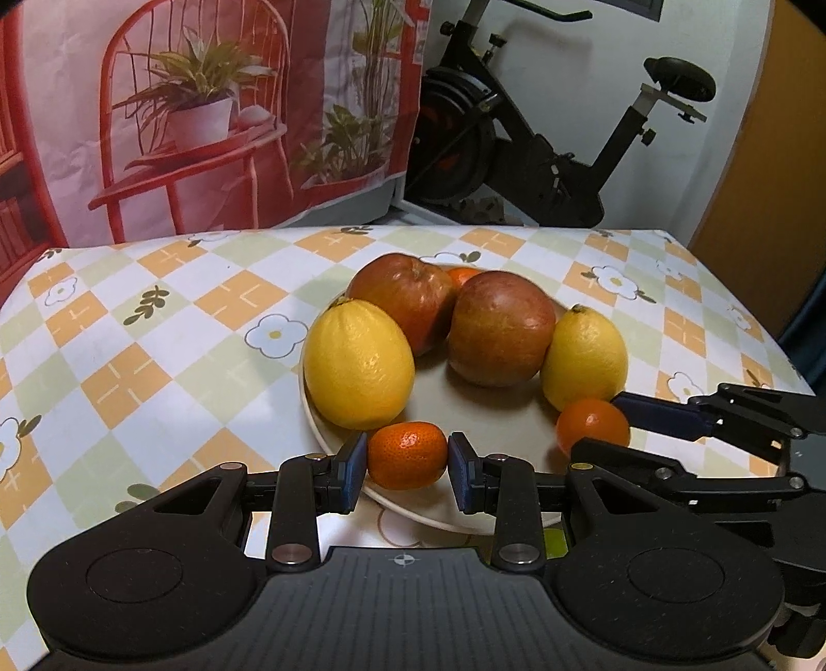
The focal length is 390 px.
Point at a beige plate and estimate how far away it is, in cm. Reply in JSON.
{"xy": [511, 420], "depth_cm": 22.4}
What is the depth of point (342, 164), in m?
0.96
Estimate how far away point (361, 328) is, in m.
0.18
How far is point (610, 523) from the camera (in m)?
0.06
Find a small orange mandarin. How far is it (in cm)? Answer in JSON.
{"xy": [408, 452], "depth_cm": 14.2}
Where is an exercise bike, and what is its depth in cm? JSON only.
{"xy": [457, 152], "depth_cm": 116.6}
